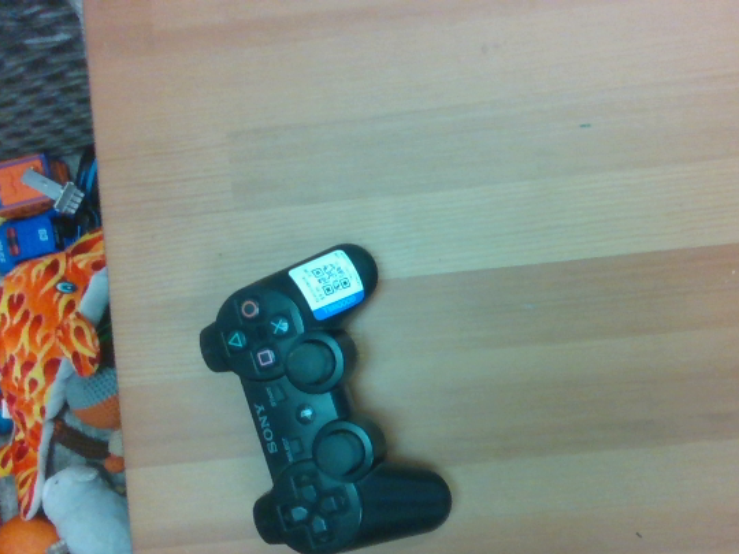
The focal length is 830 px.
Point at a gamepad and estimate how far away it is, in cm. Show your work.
Position in the image: (334, 499)
Edges: (276, 274), (364, 545)
Apparent size = sqrt((364 - 276)^2 + (545 - 274)^2) = 285 px
True size ≈ 13.6 cm
Depth = focal length * true size / apparent size = 830 * 13.6 / 285 = 39.6 cm
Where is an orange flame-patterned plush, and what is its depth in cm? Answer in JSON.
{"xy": [36, 334], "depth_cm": 80.2}
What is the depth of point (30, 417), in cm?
83.5
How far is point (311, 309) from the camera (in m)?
0.393
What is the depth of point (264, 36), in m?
0.439
